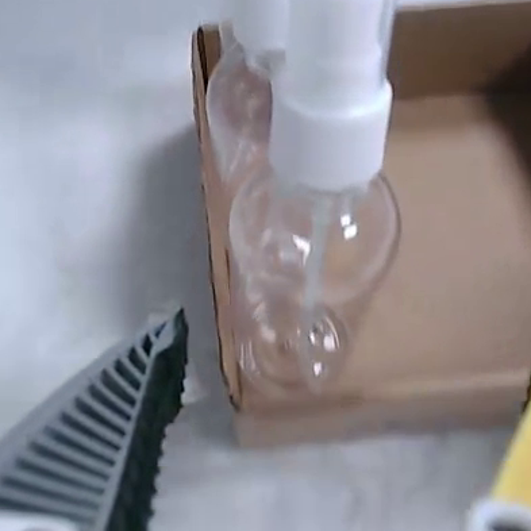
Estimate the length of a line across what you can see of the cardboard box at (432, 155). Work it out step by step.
True size ~ 15.7 cm
Edges: (418, 7), (459, 424)
Size in the image = sqrt((459 - 418)**2 + (424 - 7)**2) = 419 px
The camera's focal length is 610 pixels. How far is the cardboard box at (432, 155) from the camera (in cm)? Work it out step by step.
Depth = focal length * true size / size in the image = 610 * 15.7 / 419 = 22.9 cm
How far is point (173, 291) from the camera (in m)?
0.228
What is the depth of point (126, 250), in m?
0.238
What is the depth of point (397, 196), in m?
0.244
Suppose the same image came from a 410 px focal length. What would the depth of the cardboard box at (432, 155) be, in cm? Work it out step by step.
Depth = focal length * true size / size in the image = 410 * 15.7 / 419 = 15.4 cm
